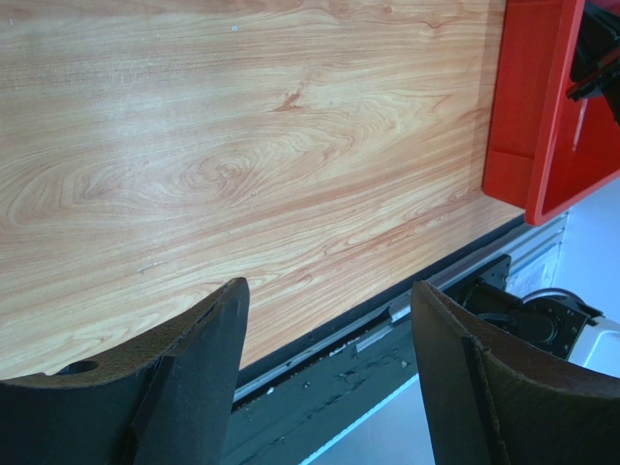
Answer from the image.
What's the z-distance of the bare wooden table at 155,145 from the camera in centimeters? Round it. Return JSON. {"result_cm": 25}
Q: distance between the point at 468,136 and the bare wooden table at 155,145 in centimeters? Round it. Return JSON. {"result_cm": 33}
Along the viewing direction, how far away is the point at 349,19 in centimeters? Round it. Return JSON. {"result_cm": 30}
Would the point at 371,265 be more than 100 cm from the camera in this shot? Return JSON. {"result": false}
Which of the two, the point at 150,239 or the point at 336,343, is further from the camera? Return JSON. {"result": "point at 336,343"}
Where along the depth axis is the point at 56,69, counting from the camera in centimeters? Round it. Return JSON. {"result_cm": 21}
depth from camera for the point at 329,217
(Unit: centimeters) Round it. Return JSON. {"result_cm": 35}
